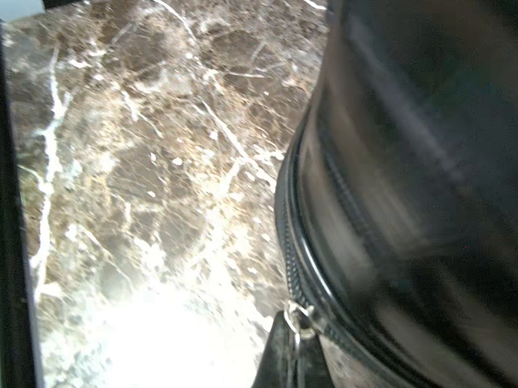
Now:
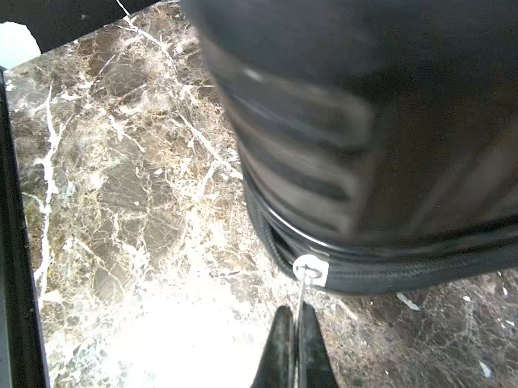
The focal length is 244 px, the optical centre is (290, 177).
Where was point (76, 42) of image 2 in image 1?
[88, 3]
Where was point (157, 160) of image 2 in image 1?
[176, 149]
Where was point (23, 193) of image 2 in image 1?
[20, 166]
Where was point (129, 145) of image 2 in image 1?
[145, 127]
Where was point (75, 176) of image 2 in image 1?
[81, 154]
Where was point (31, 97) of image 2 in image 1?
[33, 58]
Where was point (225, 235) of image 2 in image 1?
[249, 241]
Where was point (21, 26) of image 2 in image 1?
out of view
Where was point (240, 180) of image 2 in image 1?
[268, 183]
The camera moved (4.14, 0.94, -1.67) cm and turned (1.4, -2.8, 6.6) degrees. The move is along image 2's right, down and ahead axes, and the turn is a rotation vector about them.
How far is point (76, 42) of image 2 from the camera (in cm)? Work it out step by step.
Same point in image 1: (88, 3)
Lens distortion: small, but non-square pixels can throw off triangulation
Estimated depth ≈ 39.4 cm
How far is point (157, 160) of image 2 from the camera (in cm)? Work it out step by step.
Same point in image 1: (176, 149)
Lens distortion: small
With the camera's turn undone = (176, 149) rotated by (-1.4, 2.8, -6.6) degrees = (188, 168)
Parallax in x = 188 - 157 = 31 px
Pixels from centre = 188 - 290 = -102 px
Depth = (focal length × move right - pixels from centre × move ahead) / parallax = (244 × 4.14 - (-102) × (-1.67)) / 31 = (1010.16 - 170.34) / 31 = 839.82 / 31 = 27.1 cm
